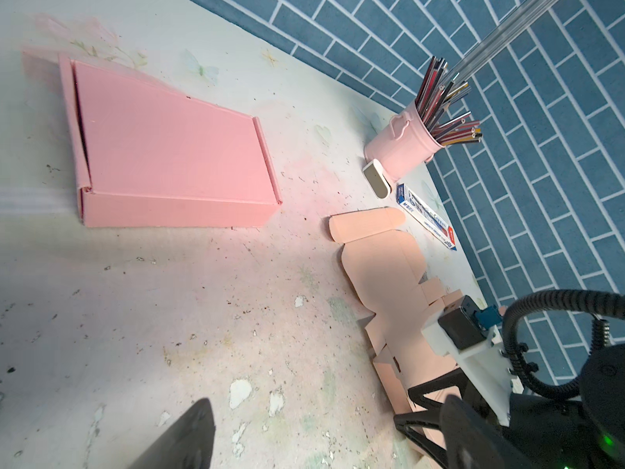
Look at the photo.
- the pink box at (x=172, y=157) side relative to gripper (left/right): left
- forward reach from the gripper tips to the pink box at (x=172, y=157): 0.162 m
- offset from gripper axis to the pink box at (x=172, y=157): 0.120 m to the left, then 0.059 m up
